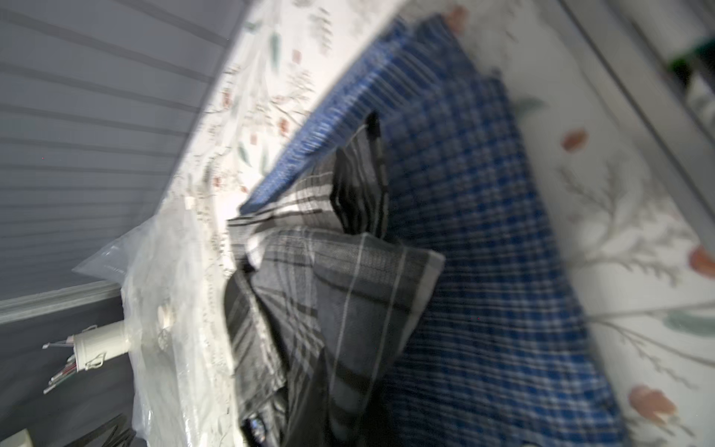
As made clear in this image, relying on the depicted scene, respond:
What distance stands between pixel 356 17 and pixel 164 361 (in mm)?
651

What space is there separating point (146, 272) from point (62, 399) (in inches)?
19.27

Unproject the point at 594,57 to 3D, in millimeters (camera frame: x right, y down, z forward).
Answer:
(93, -58, 95)

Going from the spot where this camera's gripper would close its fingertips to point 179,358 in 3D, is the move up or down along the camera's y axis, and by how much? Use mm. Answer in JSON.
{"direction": "down", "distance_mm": 180}

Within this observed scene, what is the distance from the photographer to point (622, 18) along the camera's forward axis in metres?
0.09

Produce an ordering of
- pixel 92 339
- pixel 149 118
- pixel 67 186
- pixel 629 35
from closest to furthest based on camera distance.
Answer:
pixel 629 35
pixel 149 118
pixel 67 186
pixel 92 339

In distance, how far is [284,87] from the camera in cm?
21.4

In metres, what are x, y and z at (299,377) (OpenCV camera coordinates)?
(-0.032, 0.096, 0.163)

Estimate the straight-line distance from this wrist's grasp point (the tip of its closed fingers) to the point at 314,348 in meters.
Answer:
0.06

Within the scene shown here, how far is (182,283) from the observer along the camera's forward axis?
413mm

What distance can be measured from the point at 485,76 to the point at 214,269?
34.5cm

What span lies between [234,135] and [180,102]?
0.12 meters

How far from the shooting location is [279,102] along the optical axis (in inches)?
8.66

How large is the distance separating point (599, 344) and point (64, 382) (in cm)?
113.3

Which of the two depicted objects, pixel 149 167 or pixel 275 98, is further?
pixel 149 167

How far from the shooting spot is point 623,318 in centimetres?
9.5

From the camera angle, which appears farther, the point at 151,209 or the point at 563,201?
the point at 151,209

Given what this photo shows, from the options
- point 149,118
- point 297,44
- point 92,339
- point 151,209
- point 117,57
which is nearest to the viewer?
point 297,44

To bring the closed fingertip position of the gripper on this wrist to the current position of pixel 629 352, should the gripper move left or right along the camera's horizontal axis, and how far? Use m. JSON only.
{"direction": "right", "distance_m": 0.106}

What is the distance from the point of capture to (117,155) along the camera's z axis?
0.36 meters

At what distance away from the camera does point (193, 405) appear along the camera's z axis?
1.366 feet

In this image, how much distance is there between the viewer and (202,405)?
388 mm

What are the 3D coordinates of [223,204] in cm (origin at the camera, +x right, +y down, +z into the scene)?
(-15.2, -1.8, 30.3)

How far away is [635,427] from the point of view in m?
0.10

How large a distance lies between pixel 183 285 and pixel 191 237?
9.2cm

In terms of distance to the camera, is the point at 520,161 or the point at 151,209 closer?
the point at 520,161

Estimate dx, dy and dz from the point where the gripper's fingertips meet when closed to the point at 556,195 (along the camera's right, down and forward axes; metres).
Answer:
(0.087, -0.060, 0.011)
